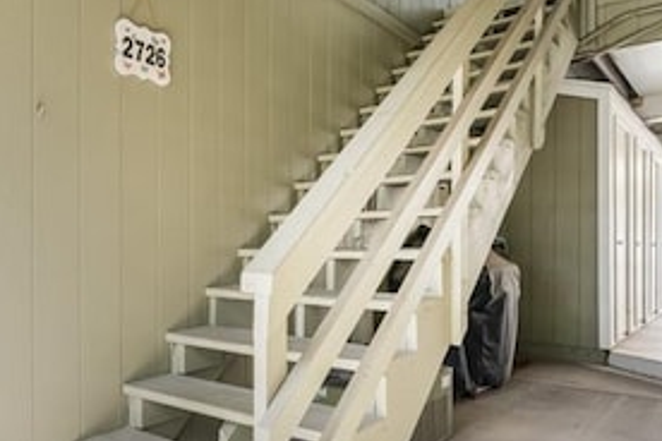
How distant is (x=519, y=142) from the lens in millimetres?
3259

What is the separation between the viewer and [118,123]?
7.33 feet

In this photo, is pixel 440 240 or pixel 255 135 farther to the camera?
pixel 255 135

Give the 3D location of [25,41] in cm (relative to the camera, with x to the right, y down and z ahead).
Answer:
(-102, -59, 190)

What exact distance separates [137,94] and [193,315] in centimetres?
95

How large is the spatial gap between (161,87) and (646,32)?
140 inches

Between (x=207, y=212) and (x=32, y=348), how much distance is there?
3.27 feet

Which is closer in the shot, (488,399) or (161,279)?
(161,279)

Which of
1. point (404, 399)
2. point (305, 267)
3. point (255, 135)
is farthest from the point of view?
point (255, 135)

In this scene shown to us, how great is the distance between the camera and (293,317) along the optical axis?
271 cm

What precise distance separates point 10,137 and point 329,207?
3.65 ft

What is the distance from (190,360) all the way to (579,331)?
149 inches

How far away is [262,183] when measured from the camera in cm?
300

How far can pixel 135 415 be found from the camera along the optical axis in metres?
2.19

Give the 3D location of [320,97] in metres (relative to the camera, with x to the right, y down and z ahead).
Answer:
(-0.10, -0.68, 3.48)

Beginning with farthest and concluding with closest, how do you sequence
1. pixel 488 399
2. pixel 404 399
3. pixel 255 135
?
pixel 488 399, pixel 255 135, pixel 404 399

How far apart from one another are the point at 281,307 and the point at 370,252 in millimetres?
407

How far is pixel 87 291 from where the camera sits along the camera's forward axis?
209cm

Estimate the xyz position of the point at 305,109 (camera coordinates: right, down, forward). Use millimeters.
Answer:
(-173, -597, 3357)

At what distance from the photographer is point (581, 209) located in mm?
5399

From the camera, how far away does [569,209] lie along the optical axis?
5.45 m

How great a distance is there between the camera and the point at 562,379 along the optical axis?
4.68m

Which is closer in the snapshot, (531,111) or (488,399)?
(531,111)
